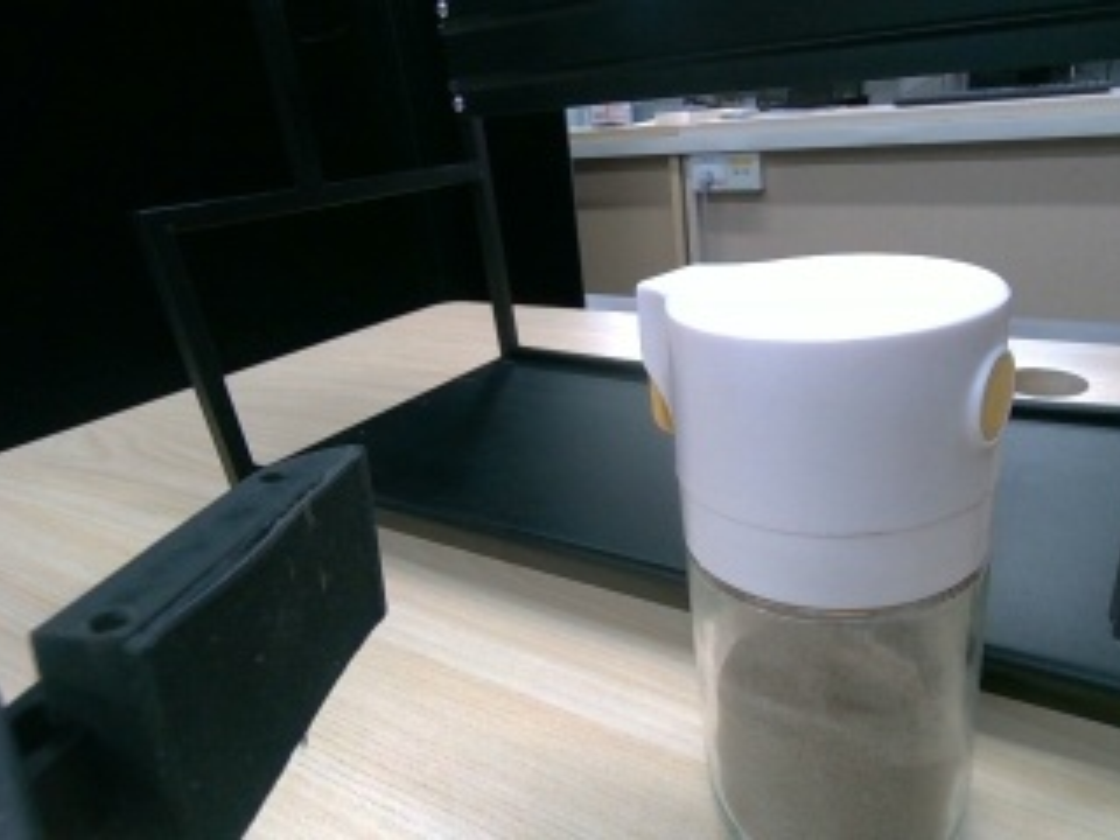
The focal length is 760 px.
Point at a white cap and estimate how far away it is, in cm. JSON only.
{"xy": [827, 362], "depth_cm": 11.4}
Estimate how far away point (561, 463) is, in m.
0.36
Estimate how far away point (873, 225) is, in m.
1.76
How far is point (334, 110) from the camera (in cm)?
148.7
